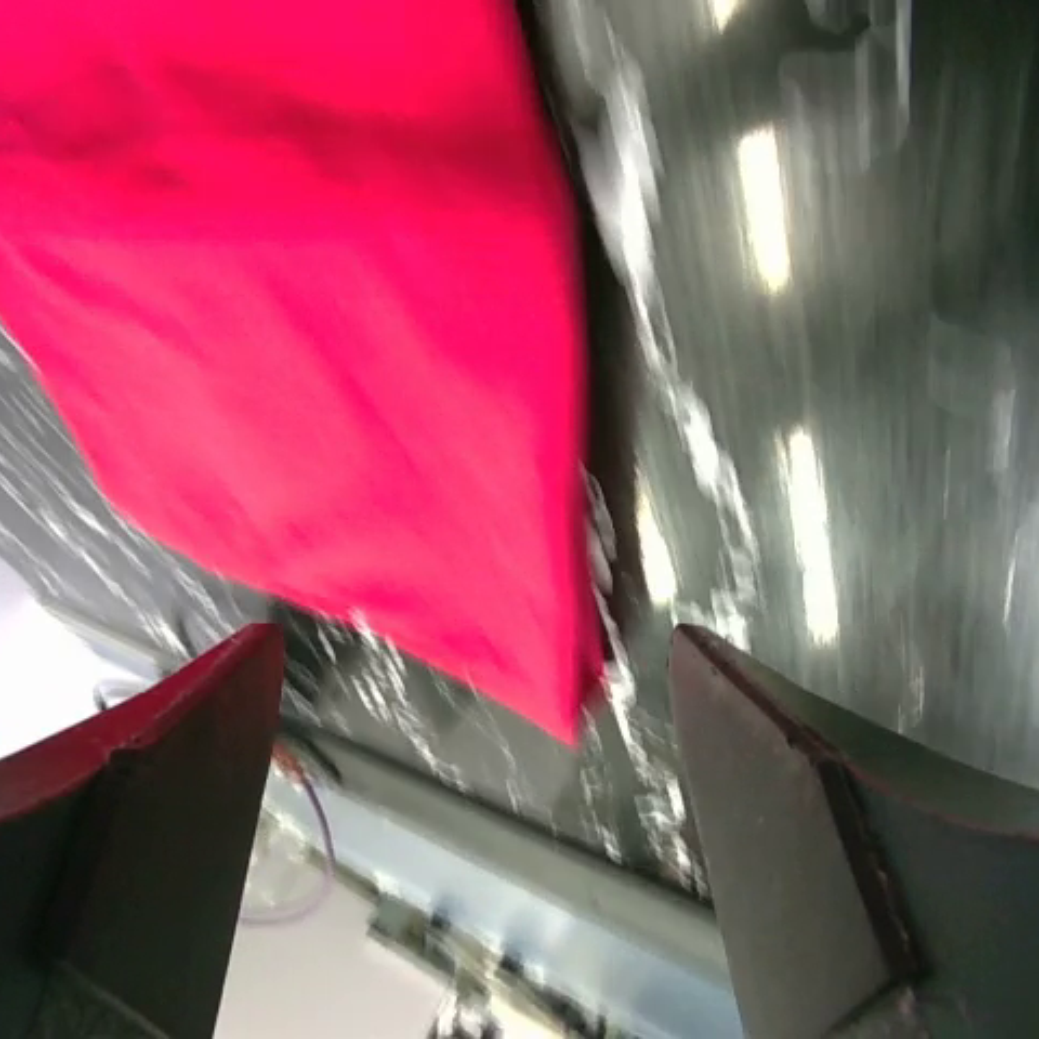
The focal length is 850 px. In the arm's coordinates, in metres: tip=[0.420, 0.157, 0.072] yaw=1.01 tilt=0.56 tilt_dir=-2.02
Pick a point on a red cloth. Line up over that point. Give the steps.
Red cloth: pixel (269, 232)
Where the gripper would land: (632, 414)
Offset right in the image ≈ -0.079 m
Offset up in the image ≈ 0.026 m
Image right, in the arm's axes = (cos(yaw), sin(yaw)) = (cos(1.01), sin(1.01)) = (0.532, 0.847)
Image up, in the arm's axes = (-sin(yaw), cos(yaw)) = (-0.847, 0.532)
Move = offset right × image right + offset up × image up = -0.079 × (0.532, 0.847) + 0.026 × (-0.847, 0.532) = (-0.064, -0.053) m
Target = tip + move = (0.420, 0.157) + (-0.064, -0.053) = (0.356, 0.104) m
Length of the move = √((-0.064)² + (-0.053)²) = 0.083 m
Already lined up (within 0.02 m)? 0.083 ≥ 0.02, so no
